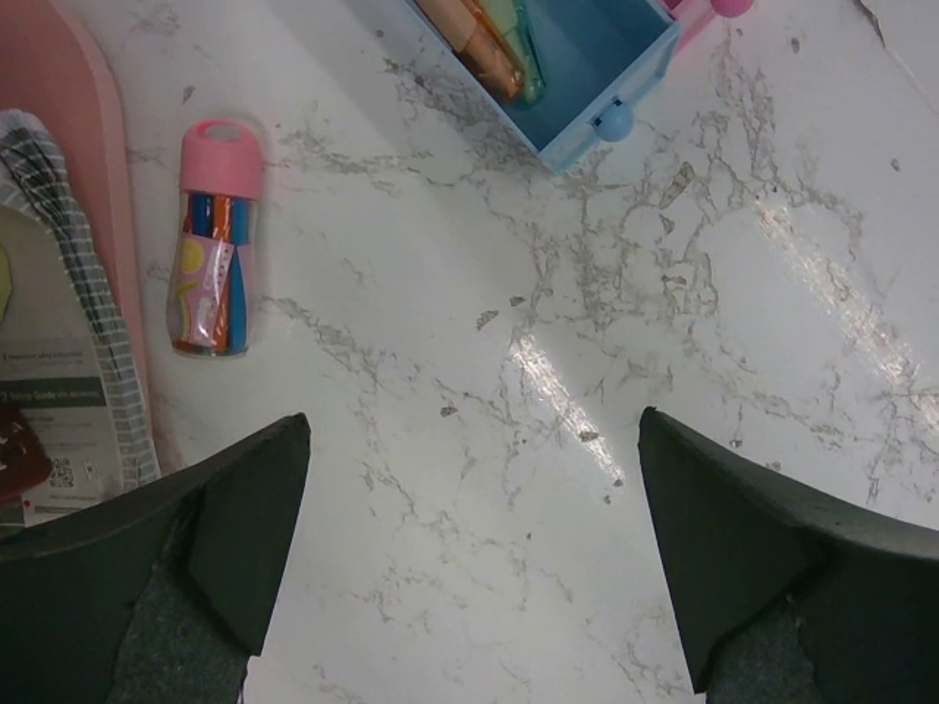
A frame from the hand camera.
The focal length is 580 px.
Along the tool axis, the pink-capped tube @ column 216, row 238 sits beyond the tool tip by 0.174 metres.
